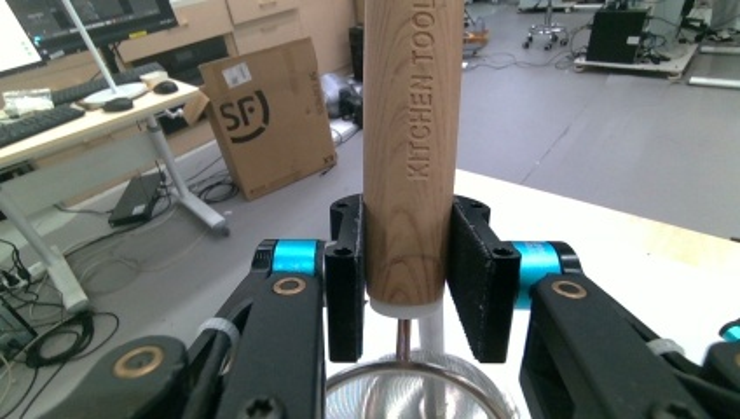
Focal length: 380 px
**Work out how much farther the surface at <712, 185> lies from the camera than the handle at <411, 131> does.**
Estimated 1.56 metres.

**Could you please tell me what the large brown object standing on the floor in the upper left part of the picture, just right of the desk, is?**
A cardboard box

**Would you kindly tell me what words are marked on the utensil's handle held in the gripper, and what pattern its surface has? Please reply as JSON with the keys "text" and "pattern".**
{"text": "KITCHEN TOOL", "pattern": "wood grain"}

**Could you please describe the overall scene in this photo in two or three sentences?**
A black gripper with bright blue parts is holding a kitchen utensil upright by its handle, above a pale tabletop. Behind it is a cluttered indoor workspace with a grey floor, a desk with keyboards and monitors on the left, and plenty of loose cables. More equipment stands on the floor in the background at the upper right.

